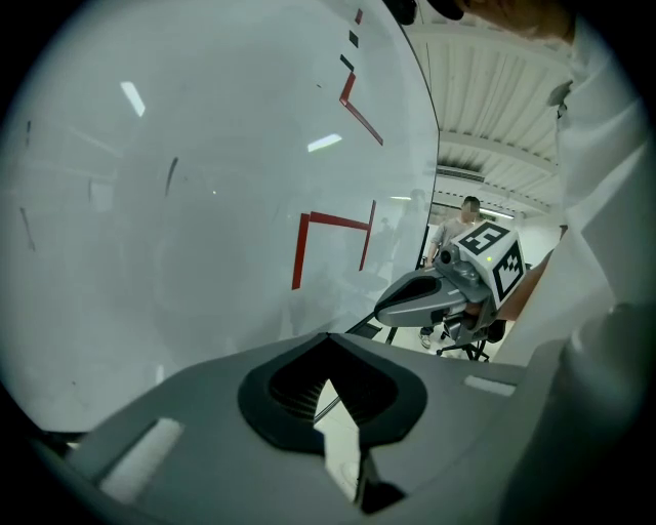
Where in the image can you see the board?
[154, 206]

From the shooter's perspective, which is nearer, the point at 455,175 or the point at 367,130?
the point at 367,130

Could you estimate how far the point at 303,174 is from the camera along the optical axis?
0.13 m

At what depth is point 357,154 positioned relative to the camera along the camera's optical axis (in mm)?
177

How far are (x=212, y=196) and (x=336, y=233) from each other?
13.9 centimetres

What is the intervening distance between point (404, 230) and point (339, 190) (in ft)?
1.05

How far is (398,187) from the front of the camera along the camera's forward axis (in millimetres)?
308

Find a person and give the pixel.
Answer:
(457, 229)

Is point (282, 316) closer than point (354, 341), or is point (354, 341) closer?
point (354, 341)

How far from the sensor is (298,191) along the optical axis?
133 millimetres

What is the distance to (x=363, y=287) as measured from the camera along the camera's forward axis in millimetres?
304

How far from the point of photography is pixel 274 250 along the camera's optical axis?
132mm

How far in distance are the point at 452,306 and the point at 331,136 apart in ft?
0.73

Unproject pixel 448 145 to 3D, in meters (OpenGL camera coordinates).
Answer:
(2.185, 2.139, -2.019)

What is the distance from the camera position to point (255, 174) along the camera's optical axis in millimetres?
100

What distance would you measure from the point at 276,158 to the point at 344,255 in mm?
150

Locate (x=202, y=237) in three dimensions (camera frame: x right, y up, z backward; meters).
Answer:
(-0.084, 0.016, -0.085)

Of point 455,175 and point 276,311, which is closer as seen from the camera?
point 276,311

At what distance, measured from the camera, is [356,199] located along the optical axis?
20.3cm
